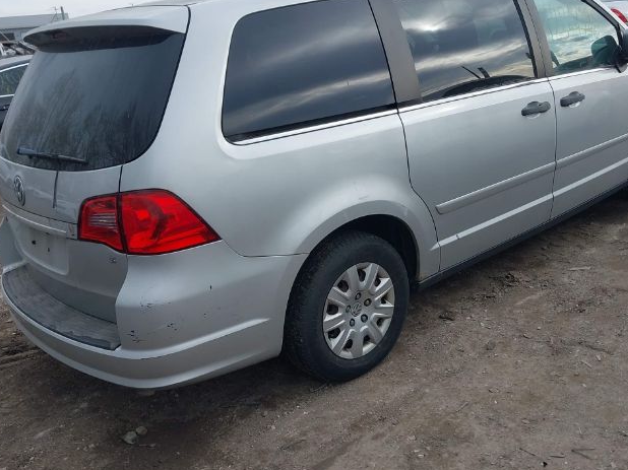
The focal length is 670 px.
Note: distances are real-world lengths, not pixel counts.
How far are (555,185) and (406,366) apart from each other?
161cm

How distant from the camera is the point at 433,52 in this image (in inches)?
136

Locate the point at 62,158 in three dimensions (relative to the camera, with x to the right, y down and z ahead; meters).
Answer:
(-1.03, -0.31, 2.82)

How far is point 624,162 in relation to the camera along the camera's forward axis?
4684mm

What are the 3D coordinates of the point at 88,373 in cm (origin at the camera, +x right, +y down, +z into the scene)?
(-95, 58, 289)

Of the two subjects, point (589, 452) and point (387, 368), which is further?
point (387, 368)

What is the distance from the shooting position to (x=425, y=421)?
114 inches

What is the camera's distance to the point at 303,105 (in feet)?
9.63

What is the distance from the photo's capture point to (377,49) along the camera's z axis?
3.23 meters

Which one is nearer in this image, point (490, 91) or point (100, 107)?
point (100, 107)

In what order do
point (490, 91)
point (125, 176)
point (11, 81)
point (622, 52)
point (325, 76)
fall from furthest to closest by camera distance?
point (11, 81), point (622, 52), point (490, 91), point (325, 76), point (125, 176)

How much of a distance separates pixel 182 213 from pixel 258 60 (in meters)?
0.76

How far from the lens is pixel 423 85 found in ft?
11.0

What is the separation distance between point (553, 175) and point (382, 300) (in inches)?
60.6

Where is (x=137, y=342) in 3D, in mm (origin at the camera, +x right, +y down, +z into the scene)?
(-677, 415, 2626)

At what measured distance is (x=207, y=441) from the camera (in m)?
2.97

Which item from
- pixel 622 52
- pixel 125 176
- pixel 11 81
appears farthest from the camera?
pixel 11 81

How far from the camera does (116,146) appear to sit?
2648 mm

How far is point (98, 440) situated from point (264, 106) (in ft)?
5.49

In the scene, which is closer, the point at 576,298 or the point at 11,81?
the point at 576,298

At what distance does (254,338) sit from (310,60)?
4.09 ft

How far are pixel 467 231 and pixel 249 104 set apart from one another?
1501 millimetres

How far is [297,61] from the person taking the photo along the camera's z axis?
296 centimetres
